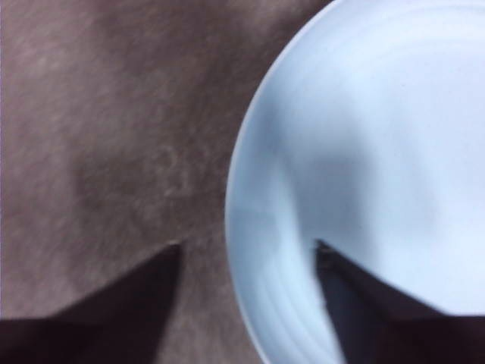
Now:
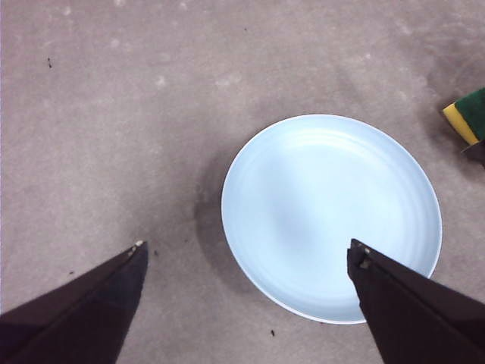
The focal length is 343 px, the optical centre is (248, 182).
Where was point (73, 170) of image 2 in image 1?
out of view
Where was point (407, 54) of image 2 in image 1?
out of view
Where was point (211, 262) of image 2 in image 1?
[205, 330]
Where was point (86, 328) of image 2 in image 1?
on the gripper
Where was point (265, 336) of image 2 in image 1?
out of view
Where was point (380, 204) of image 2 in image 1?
out of view
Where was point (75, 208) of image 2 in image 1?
out of view
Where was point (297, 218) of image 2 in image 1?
[389, 231]
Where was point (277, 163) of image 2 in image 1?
[348, 98]
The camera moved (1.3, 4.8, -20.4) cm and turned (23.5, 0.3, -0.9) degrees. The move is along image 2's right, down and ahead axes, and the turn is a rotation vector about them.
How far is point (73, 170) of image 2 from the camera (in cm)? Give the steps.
In image 1: out of view, so can't triangulate
Depth by eye ≈ 35.0 cm
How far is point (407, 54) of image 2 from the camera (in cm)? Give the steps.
In image 1: out of view, so can't triangulate
Depth by eye ≈ 44.3 cm
